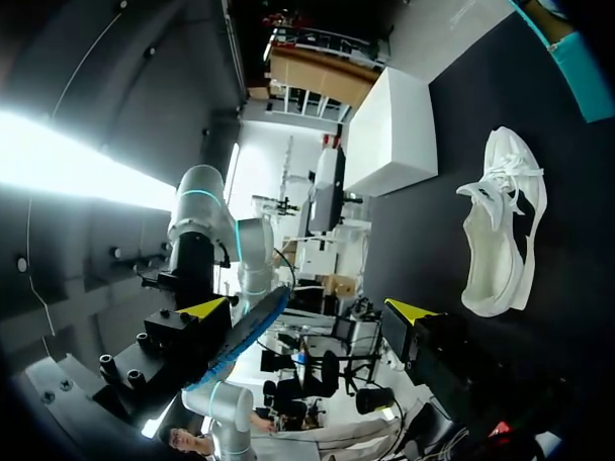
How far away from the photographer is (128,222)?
7.269 ft

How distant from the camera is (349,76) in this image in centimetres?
262.8

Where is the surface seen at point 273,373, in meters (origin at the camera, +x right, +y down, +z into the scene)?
(-0.833, 3.521, 4.369)

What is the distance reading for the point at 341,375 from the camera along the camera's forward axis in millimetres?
1973

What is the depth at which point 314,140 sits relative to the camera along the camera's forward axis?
188.68 inches

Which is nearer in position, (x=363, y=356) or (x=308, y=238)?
(x=363, y=356)

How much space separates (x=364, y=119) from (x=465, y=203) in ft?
1.41

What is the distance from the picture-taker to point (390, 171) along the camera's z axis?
48.6 centimetres

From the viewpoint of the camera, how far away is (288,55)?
2.40 meters

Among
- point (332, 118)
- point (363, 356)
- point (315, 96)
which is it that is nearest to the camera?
point (363, 356)

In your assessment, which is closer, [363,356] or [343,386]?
[363,356]

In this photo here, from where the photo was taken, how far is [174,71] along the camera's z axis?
2.14 m

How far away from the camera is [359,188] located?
2.315ft

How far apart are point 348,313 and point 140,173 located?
248.8 cm

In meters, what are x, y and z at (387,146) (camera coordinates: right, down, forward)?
(0.184, -0.193, 0.438)

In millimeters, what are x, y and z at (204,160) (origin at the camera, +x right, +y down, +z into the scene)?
(-2405, -1638, 4416)

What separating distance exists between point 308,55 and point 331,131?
95.14 inches

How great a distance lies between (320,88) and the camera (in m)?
3.06

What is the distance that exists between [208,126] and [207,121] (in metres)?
0.18

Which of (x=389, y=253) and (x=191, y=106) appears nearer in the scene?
(x=389, y=253)

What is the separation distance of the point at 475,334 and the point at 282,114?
5.39 metres

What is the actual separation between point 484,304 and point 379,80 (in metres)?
0.61

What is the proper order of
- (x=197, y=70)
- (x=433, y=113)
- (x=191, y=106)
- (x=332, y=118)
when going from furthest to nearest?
(x=332, y=118)
(x=191, y=106)
(x=197, y=70)
(x=433, y=113)
